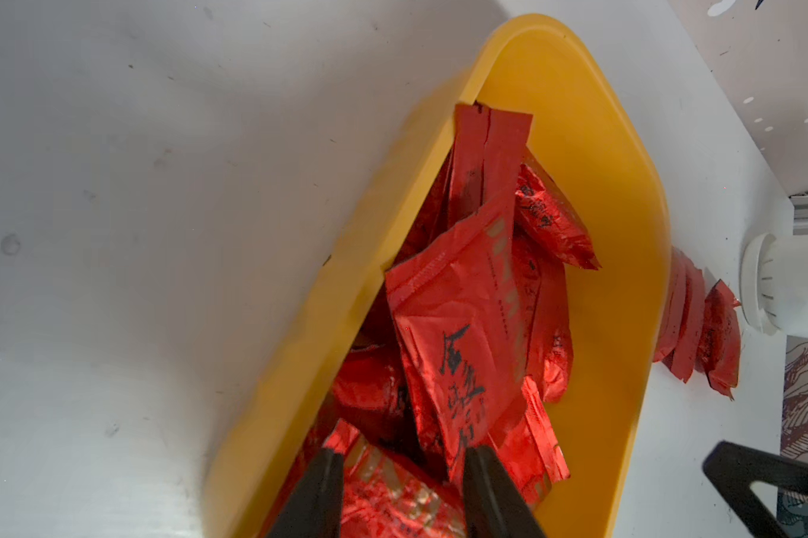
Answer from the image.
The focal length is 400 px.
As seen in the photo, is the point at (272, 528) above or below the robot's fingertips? below
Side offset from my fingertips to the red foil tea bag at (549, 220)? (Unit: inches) 2.6 inches right
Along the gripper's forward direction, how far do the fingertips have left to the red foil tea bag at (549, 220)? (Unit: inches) ~4.3 inches
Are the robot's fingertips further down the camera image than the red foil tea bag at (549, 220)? yes
